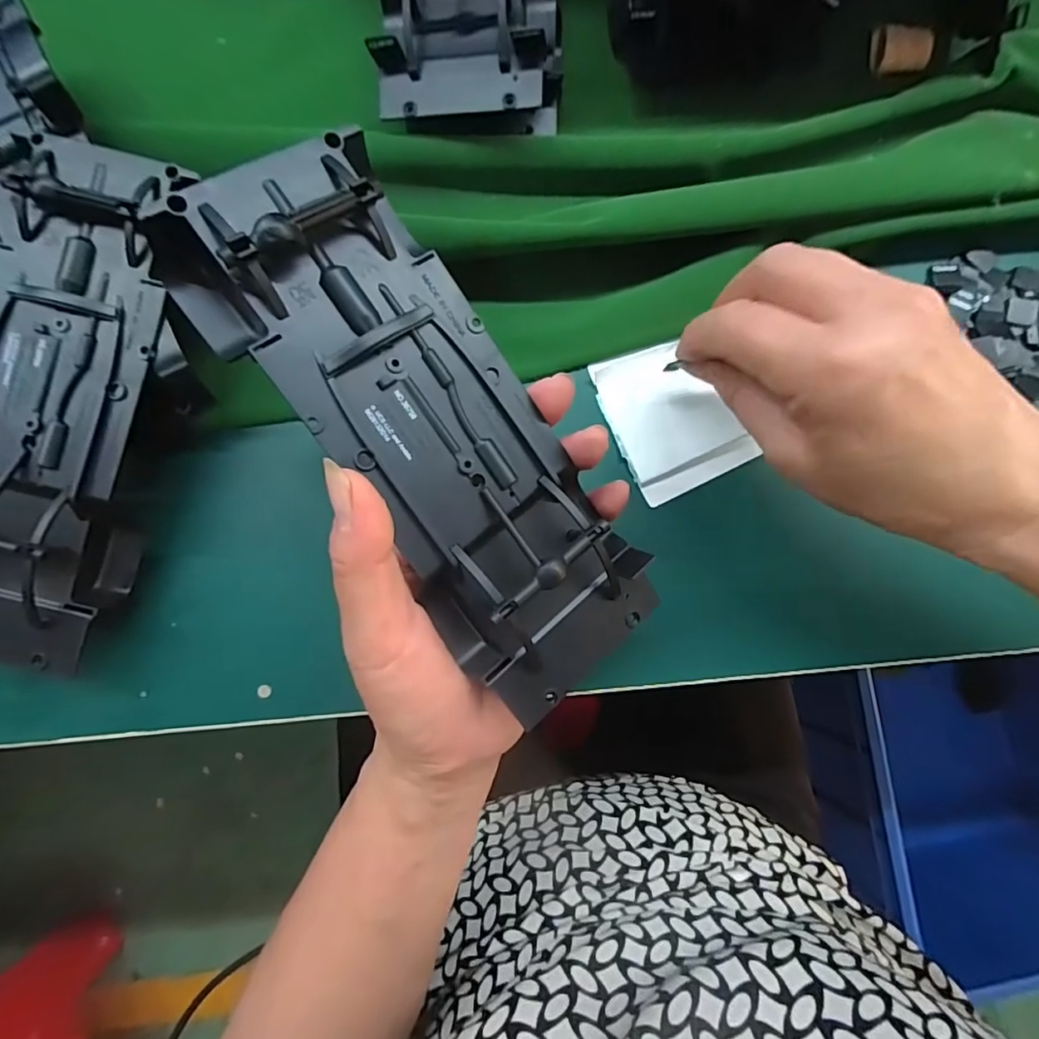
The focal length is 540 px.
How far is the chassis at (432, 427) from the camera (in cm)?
17.8
